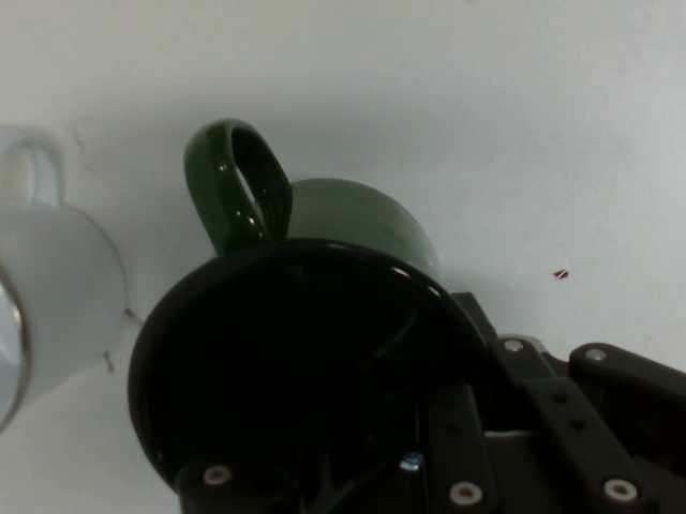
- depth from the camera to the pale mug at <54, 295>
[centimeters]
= 22.2
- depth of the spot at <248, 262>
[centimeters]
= 13.8
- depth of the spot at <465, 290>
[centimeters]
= 25.6
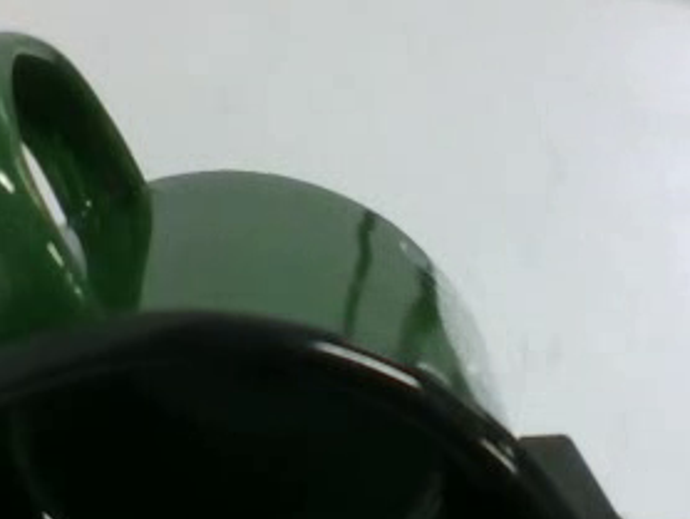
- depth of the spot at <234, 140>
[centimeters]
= 63.0
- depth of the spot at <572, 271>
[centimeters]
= 61.1
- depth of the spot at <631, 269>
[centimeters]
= 61.6
